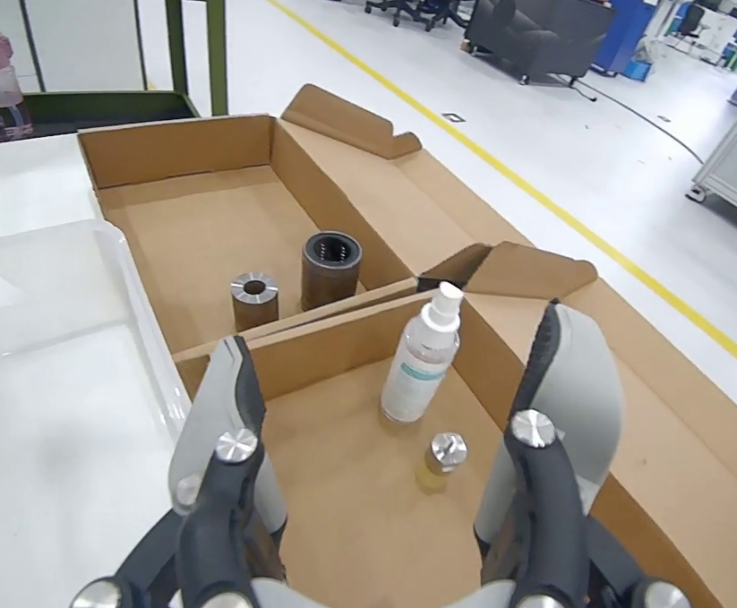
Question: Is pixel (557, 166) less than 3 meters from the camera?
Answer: Yep.

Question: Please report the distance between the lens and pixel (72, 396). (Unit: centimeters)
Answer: 33.2 centimeters.

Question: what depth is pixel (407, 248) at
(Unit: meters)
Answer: 0.417 meters.

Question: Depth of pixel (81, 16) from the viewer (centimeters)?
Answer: 166.8 centimeters.

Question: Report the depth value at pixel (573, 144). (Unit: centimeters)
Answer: 262.6 centimeters.

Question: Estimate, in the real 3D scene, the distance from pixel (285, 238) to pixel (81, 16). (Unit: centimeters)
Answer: 183.1 centimeters.

